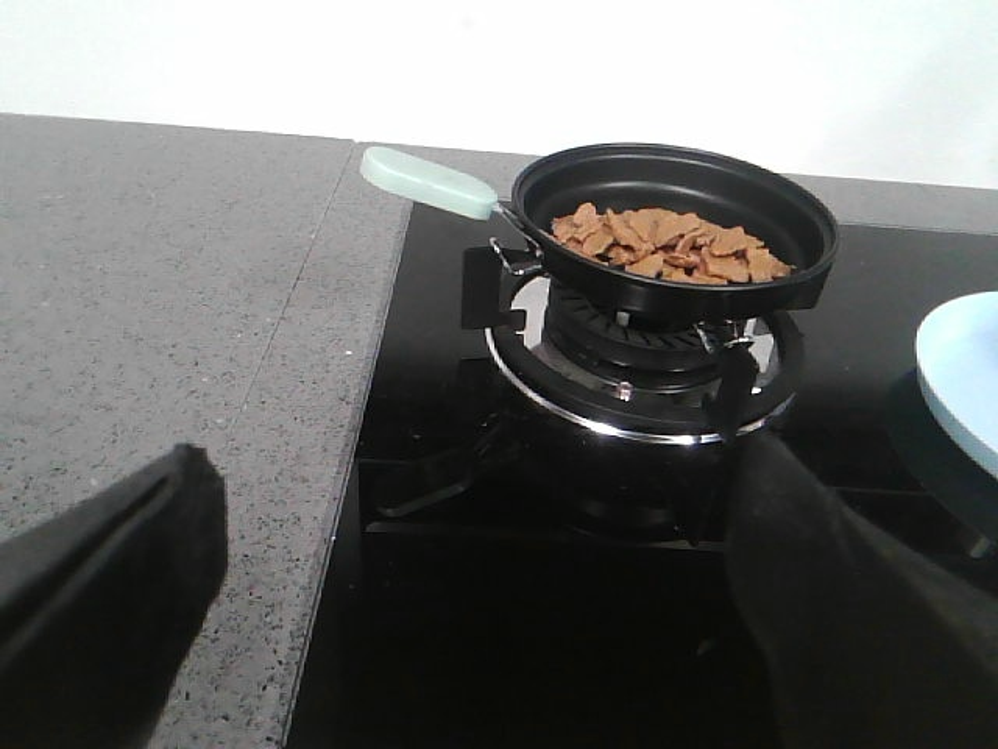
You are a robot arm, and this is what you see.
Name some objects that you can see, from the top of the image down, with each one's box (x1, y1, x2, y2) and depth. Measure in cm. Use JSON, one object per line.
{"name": "black frying pan", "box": [362, 144, 837, 323], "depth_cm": 41.2}
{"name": "brown food piece", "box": [572, 203, 600, 226], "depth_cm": 39.5}
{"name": "black gas stove", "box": [288, 206, 998, 747], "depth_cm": 31.8}
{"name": "brown food piece", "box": [605, 209, 655, 254], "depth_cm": 38.2}
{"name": "brown food piece", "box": [627, 209, 674, 245], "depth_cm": 39.6}
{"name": "brown food piece", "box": [653, 212, 703, 247], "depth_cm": 38.3}
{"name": "brown food piece", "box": [552, 215, 575, 243], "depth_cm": 39.9}
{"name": "brown food piece", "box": [580, 226, 613, 257], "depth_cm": 38.2}
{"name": "brown food piece", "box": [710, 226, 763, 256], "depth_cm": 38.0}
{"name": "brown food piece", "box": [603, 245, 638, 265], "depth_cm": 37.9}
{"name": "brown food piece", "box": [702, 248, 750, 282], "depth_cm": 37.3}
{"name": "brown food piece", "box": [745, 248, 792, 282], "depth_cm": 37.4}
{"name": "brown food piece", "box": [656, 251, 700, 268], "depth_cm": 37.5}
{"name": "brown food piece", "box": [625, 253, 663, 278], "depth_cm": 37.2}
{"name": "white plate", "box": [915, 292, 998, 477], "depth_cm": 44.1}

